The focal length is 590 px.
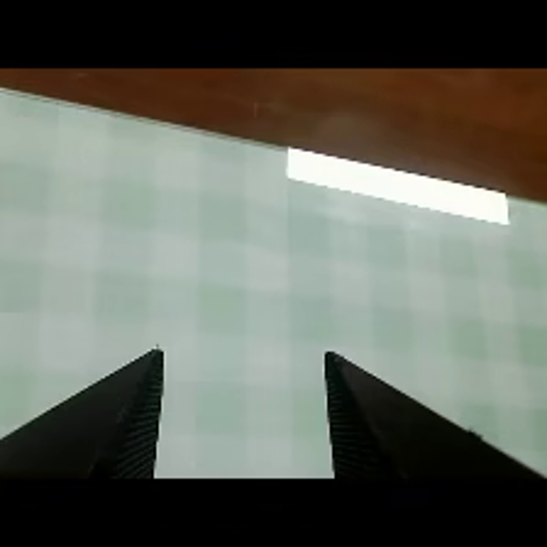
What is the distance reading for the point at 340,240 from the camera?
0.522 metres

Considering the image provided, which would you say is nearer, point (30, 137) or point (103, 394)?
point (103, 394)

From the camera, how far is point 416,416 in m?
0.089

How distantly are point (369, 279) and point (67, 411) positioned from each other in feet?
1.489

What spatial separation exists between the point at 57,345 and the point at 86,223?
0.319 feet

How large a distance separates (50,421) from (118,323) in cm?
36.3

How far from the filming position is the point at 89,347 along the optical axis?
0.426 meters

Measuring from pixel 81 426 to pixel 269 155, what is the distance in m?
0.467

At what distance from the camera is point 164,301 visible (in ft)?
1.495

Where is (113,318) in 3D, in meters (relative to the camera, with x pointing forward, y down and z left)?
(0.438, 0.027, 0.106)

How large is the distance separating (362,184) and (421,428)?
19.07 inches

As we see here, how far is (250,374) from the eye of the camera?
0.460 m

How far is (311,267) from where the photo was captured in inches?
19.88

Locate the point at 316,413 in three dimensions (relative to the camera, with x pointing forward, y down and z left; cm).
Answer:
(46.7, 10.4, -4.9)

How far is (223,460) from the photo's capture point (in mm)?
434

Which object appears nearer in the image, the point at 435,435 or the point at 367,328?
the point at 435,435

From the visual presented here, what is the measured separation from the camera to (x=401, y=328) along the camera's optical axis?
51.8 cm

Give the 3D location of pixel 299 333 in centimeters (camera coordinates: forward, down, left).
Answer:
(48.4, 4.2, -3.6)

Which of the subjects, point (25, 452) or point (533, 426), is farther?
point (533, 426)

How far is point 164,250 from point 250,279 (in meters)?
0.074

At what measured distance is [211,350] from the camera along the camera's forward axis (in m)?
0.456
